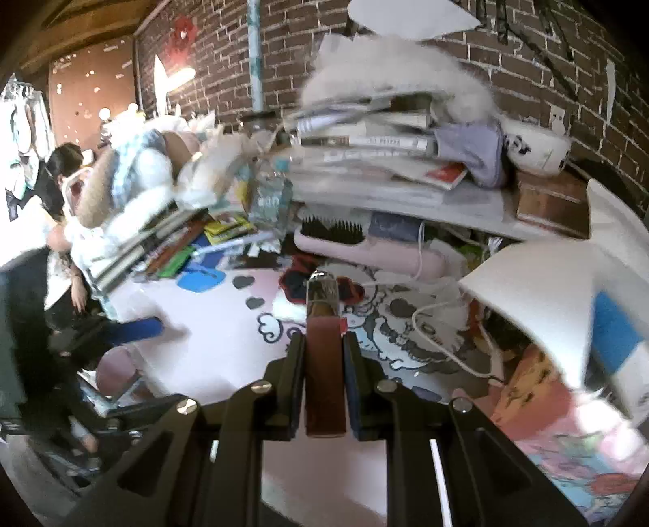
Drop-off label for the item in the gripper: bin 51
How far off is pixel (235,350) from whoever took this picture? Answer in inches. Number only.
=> 8.8
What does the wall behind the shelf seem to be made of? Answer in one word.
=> Brick
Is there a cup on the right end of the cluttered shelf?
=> Yes, a white cup sits at the right end of the shelf.
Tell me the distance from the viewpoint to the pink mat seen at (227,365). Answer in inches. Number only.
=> 8.3
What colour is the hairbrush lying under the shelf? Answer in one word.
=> Pink
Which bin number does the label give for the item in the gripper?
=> The label gives bin 51.
